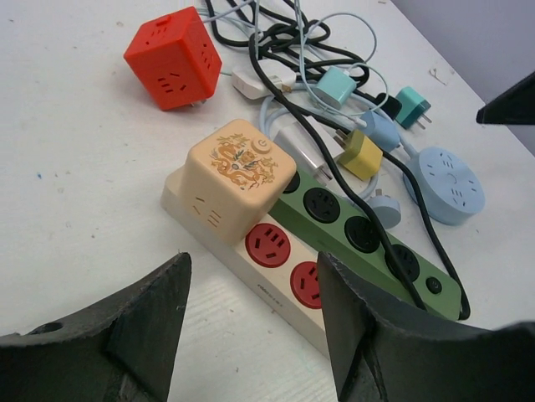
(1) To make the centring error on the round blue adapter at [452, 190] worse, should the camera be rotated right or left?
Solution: Left.
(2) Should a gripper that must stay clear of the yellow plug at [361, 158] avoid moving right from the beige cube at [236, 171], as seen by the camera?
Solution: Yes.
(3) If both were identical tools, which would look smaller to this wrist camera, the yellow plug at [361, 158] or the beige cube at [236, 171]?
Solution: The yellow plug.
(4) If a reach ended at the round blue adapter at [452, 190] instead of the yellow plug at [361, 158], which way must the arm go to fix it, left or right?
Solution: Left.
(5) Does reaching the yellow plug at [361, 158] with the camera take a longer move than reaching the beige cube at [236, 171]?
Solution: Yes.
